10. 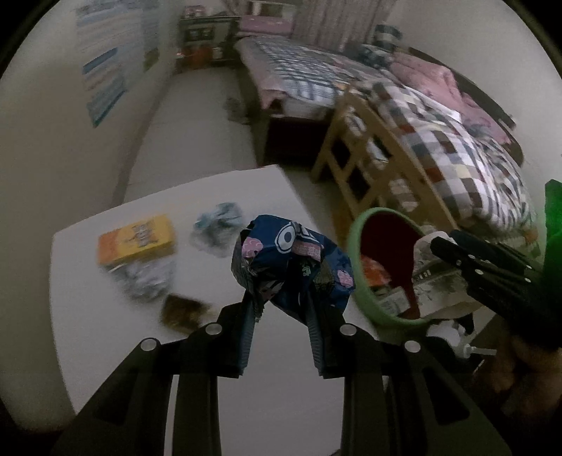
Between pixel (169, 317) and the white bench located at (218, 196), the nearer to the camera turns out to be pixel (169, 317).
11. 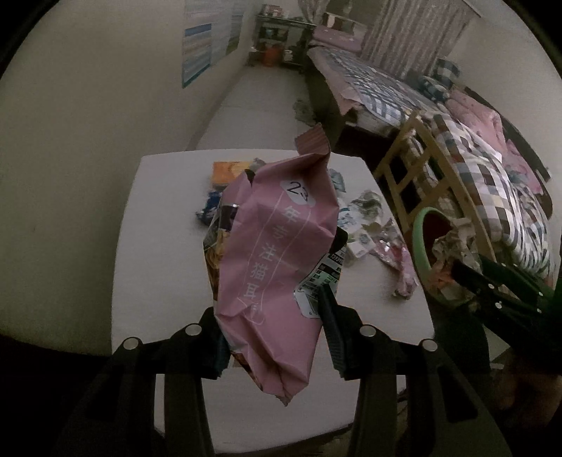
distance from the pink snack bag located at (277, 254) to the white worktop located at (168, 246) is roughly 27.1 cm
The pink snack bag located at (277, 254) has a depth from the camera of 9.4 cm.
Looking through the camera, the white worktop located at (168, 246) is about 30.3 cm away.
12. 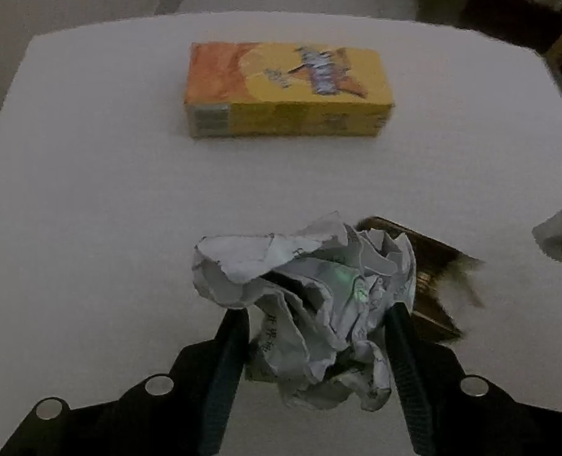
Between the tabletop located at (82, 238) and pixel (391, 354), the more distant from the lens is the tabletop located at (82, 238).
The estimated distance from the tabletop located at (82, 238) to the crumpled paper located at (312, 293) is 17.5 cm.
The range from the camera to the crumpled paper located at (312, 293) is 9.7 cm.
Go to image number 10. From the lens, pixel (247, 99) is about 121.7 cm away.
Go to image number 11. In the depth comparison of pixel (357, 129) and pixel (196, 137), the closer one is pixel (357, 129).
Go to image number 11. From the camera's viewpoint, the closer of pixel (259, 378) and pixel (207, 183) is pixel (259, 378).
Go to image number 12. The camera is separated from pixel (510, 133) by 27.8 cm.
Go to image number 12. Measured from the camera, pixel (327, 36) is 29.5 cm away.
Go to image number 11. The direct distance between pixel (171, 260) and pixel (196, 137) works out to 99.9 cm.
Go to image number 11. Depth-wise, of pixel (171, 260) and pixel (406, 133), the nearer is pixel (171, 260).
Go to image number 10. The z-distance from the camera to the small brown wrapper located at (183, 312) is 25.9 cm.
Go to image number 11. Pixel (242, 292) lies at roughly 8.6 cm from the camera.
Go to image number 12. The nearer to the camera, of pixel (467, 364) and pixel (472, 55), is pixel (467, 364).
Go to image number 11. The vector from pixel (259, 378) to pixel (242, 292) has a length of 3.8 cm.
